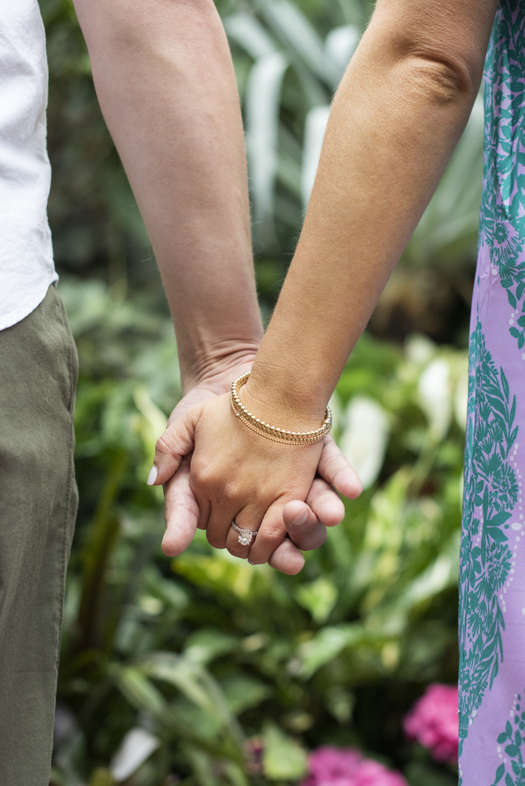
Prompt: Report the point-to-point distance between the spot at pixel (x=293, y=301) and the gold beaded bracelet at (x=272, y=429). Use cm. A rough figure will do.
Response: 8 centimetres.

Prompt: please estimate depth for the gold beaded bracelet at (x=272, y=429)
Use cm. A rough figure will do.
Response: 65 centimetres.

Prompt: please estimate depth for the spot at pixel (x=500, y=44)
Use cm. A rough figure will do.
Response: 65 centimetres.

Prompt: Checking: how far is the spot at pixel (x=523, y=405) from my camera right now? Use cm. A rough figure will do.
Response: 58 centimetres.

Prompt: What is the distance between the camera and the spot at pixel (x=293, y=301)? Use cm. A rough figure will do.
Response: 63 centimetres.

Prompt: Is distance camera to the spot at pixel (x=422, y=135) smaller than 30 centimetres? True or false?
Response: False.

